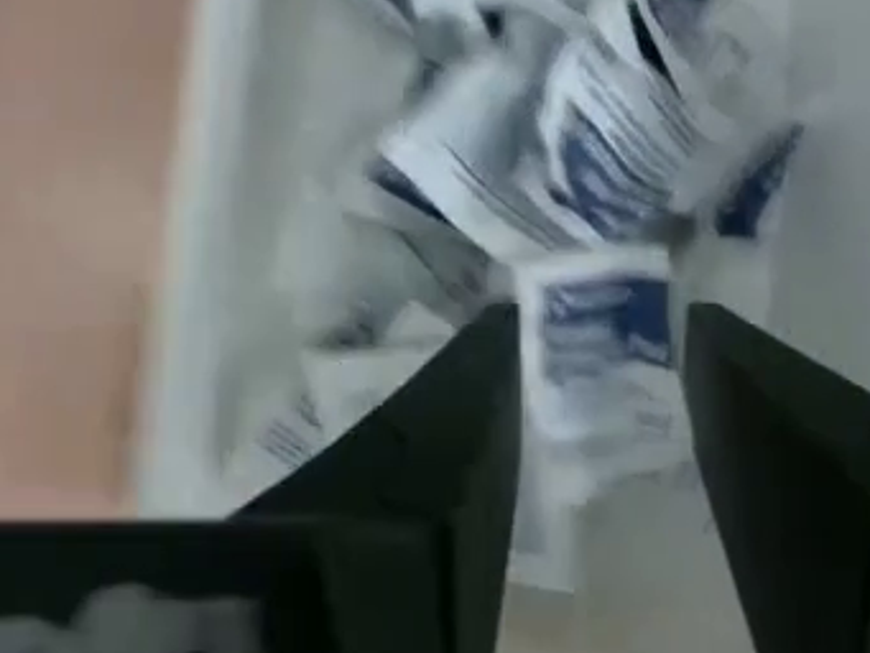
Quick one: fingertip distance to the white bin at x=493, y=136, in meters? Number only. 0.05
